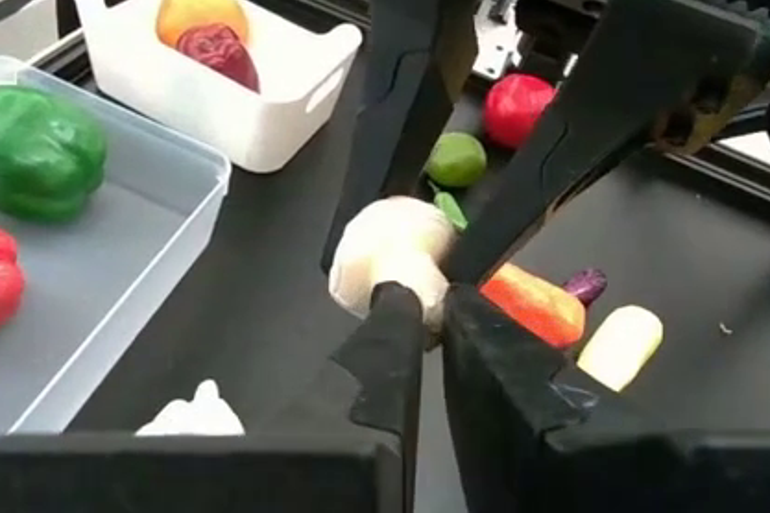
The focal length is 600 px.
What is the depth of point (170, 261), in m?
0.348
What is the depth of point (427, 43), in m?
0.123
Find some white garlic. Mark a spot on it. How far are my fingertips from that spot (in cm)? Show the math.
Where the fingertips would meet: at (431, 309), depth ≈ 11.0 cm
White garlic: at (390, 253), depth ≈ 11.9 cm
Ahead = object depth − fingertip depth = 11.9 − 11.0 = 0.9 cm
Right of the fingertips ≈ -0.7 cm
Down from the fingertips ≈ -0.9 cm
Distance = √(ahead² + right² + down²) = √(0.9² + (-0.7)² + (-0.9)²) = 1.5 cm
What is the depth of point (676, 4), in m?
0.101
